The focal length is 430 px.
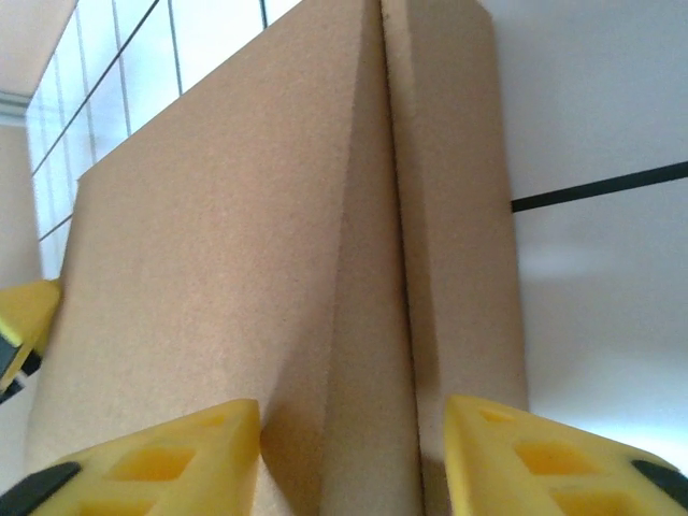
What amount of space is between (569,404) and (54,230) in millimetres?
646

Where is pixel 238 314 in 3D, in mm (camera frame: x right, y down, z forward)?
(-28, 14, 112)

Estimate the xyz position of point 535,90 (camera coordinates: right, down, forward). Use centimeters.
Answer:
(5.9, -5.2, 12.9)

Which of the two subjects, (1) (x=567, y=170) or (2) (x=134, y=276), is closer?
(1) (x=567, y=170)

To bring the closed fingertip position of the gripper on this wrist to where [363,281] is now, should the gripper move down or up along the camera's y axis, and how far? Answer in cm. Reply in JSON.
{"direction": "up", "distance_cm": 3.0}

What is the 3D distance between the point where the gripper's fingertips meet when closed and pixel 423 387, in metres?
0.02

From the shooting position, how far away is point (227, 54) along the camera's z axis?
24.5 centimetres

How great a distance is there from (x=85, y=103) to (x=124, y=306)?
0.37 metres

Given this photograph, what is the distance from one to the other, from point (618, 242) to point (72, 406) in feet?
0.79

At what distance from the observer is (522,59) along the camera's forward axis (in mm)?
131

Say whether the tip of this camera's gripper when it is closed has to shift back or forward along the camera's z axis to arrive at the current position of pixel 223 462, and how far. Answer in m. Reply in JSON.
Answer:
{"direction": "back", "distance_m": 0.024}

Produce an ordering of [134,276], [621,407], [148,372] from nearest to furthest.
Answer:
[621,407], [148,372], [134,276]

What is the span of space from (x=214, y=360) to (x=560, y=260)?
0.10 metres

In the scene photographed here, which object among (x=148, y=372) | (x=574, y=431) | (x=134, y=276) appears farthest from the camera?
(x=134, y=276)

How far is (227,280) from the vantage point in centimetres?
11.9

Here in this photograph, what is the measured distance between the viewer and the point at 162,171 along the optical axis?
0.17 metres

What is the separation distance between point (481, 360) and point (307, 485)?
56mm

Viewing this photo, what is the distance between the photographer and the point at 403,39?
0.10 meters

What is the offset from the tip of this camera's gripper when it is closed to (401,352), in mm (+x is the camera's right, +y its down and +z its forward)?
(11, -14, 4)

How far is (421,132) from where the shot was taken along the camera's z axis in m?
0.10

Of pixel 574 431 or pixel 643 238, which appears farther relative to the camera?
pixel 643 238

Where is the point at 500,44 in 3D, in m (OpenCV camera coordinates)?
(0.050, -0.070, 0.135)

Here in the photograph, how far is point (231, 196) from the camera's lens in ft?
0.42

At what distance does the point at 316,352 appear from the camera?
8.7cm

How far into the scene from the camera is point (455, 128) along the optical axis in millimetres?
111

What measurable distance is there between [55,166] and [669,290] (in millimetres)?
641

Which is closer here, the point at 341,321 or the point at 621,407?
the point at 341,321
